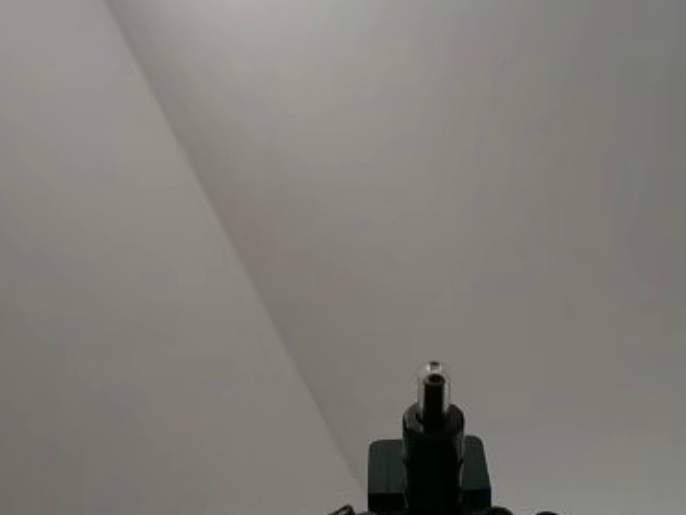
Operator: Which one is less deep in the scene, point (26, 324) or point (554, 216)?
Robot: point (554, 216)
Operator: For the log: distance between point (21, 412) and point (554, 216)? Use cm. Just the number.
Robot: 59.1
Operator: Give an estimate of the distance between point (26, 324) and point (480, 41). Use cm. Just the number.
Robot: 57.7
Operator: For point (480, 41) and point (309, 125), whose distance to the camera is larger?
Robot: point (309, 125)
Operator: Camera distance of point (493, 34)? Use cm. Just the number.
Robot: 54.2
